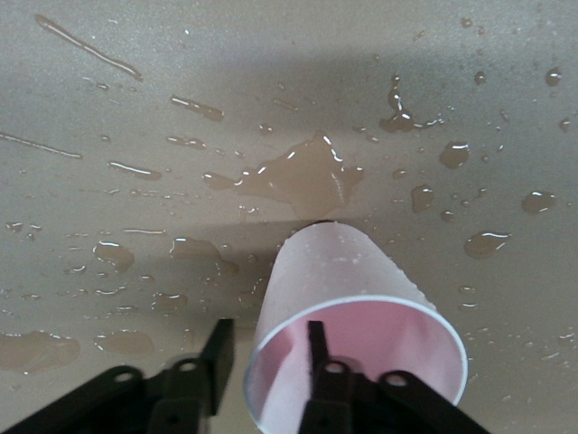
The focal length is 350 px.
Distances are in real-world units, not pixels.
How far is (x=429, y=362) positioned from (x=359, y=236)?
2.48 inches

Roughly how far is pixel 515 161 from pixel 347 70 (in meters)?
0.101

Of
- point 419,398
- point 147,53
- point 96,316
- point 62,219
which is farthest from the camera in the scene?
point 96,316

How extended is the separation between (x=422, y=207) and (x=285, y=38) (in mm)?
109

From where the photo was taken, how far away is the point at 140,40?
0.148 metres

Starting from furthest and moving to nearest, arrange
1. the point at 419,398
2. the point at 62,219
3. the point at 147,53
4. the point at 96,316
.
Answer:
the point at 96,316 → the point at 62,219 → the point at 147,53 → the point at 419,398

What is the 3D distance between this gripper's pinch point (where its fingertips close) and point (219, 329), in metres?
0.030

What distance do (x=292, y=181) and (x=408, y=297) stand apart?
8.9 centimetres

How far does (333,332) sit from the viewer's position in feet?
0.633

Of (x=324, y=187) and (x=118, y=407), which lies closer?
(x=118, y=407)

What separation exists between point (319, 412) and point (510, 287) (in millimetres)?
179

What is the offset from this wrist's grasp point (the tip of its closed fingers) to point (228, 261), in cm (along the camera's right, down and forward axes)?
(-2.5, -4.0, 2.9)

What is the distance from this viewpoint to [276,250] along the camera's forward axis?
193 mm

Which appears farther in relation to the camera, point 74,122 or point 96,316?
point 96,316

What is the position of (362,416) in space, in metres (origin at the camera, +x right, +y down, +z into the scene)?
(0.022, 0.060, 0.106)

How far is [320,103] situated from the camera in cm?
16.4

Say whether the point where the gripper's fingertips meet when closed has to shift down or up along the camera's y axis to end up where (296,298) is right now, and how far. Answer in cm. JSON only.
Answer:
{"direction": "up", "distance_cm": 3.7}

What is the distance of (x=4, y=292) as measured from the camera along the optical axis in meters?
0.192

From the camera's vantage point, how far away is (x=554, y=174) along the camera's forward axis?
0.609ft

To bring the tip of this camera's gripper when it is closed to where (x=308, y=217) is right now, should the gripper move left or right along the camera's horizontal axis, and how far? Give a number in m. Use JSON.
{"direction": "right", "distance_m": 0.019}

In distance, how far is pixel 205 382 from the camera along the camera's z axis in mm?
112

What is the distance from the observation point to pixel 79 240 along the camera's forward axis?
183 millimetres

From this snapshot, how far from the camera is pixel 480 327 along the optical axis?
224mm

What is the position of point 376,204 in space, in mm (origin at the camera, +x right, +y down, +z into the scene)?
(45, -9, 186)

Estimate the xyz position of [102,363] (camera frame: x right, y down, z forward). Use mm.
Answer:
(-118, 89, 216)

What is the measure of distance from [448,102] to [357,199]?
0.208ft
